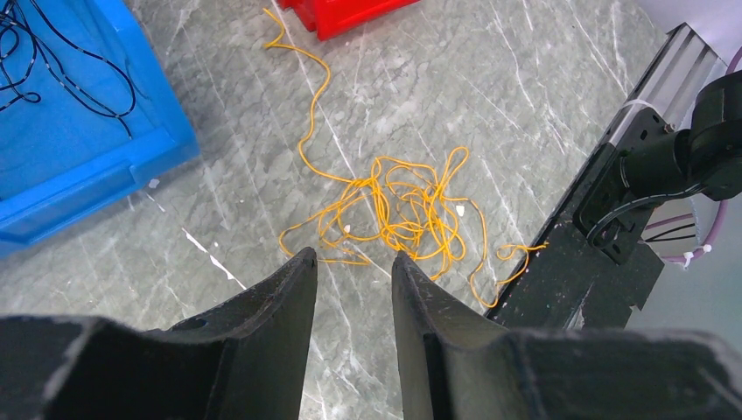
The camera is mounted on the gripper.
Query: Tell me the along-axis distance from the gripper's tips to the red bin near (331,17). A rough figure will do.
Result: around 23 cm
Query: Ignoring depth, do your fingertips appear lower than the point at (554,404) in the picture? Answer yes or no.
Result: no
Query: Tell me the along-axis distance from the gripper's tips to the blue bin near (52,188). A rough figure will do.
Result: around 5 cm
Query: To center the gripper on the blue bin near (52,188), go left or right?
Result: left
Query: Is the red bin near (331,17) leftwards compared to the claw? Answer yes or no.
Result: yes
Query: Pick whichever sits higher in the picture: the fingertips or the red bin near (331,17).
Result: the red bin near (331,17)
